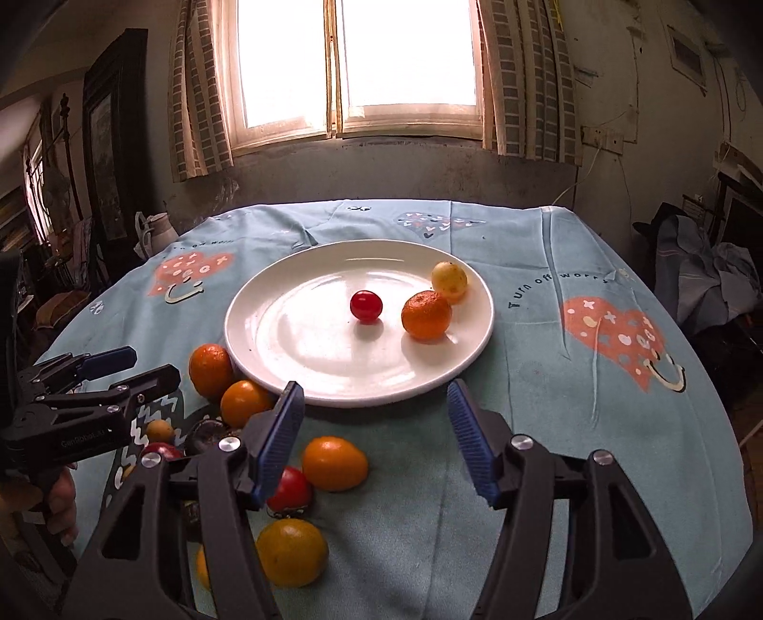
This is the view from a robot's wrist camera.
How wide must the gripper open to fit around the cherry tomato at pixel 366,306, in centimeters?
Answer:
3.1
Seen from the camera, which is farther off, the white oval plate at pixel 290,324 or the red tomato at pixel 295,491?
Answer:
white oval plate
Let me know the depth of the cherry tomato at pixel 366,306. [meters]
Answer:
0.272
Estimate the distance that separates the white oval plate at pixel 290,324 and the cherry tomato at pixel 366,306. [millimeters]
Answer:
83
